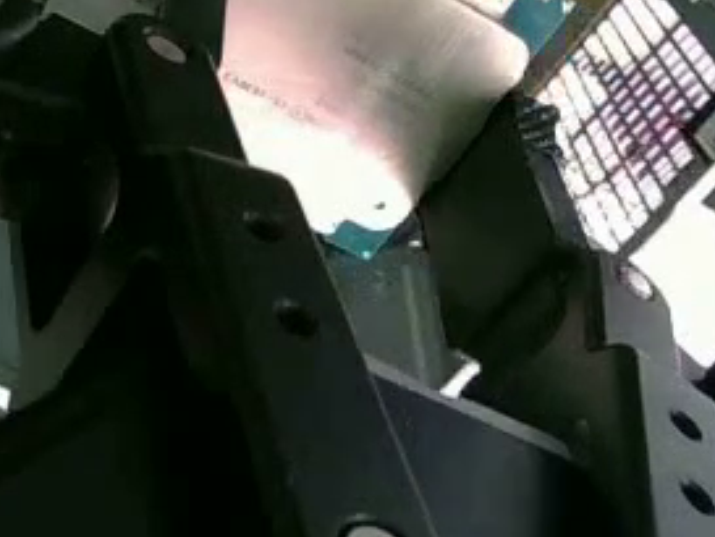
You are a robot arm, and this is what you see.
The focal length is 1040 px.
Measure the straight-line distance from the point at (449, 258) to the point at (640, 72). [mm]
180
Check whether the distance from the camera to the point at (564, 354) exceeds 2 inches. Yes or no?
yes
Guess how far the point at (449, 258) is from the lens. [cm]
14.7
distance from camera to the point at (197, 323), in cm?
7.7
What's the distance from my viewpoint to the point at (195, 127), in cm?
9.7
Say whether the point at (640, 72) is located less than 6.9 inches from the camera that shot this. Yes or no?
no
